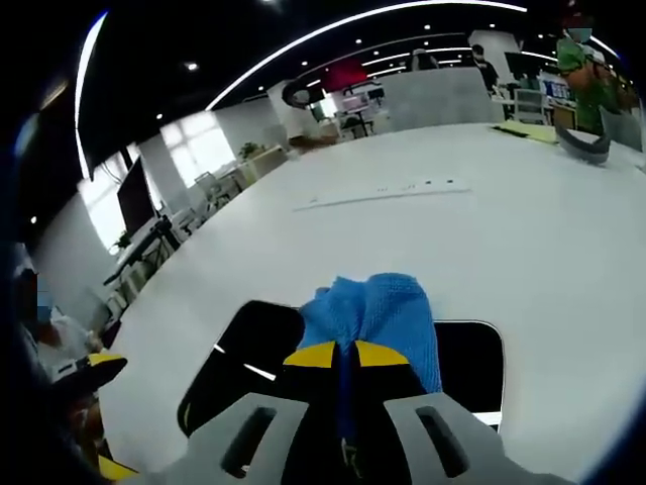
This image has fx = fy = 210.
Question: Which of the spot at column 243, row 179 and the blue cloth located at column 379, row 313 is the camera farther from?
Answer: the spot at column 243, row 179

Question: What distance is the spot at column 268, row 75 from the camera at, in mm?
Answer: 3774 mm

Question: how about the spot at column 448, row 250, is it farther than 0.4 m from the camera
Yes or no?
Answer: no

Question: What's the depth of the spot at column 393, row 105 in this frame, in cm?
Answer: 70.8 cm

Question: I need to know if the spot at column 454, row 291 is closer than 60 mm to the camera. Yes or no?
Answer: no

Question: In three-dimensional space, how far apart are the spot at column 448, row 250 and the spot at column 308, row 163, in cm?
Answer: 62.6 cm

